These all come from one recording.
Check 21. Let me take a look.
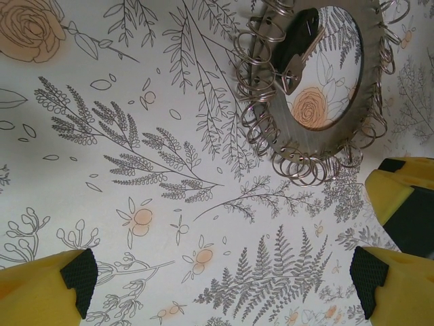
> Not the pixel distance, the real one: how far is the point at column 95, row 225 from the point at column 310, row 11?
18 cm
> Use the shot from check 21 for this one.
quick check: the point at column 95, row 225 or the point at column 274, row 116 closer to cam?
the point at column 95, row 225
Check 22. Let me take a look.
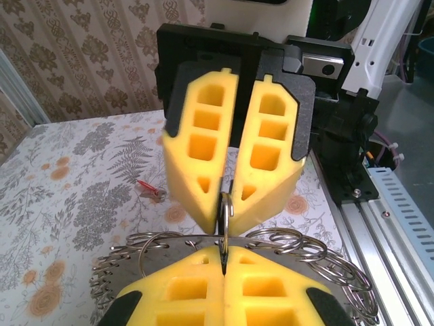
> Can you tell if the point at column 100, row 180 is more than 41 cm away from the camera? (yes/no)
yes
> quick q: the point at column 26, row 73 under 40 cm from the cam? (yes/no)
no
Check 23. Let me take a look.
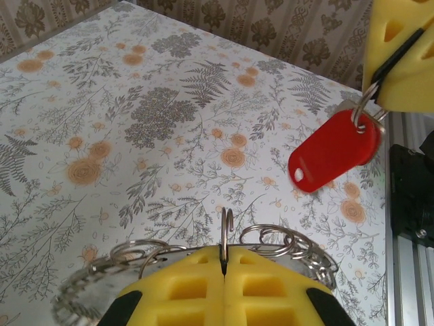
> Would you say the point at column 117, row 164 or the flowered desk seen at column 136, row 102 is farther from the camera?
the flowered desk seen at column 136, row 102
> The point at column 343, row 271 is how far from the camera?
34 cm
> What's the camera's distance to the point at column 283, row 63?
63 cm
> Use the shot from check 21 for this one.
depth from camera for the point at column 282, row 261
23 cm
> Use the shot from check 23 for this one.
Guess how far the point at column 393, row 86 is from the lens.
8 cm
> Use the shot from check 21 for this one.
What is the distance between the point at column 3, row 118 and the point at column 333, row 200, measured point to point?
25 cm
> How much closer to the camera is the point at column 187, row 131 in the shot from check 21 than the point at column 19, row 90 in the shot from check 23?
28 cm
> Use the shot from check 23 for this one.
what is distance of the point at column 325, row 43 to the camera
63 cm
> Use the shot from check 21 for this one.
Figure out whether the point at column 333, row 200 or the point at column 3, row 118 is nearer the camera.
the point at column 3, row 118
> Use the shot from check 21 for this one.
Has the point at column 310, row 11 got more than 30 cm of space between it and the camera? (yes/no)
no
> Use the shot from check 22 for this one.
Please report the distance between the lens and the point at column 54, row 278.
40 cm
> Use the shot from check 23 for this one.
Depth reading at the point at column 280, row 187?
41 cm
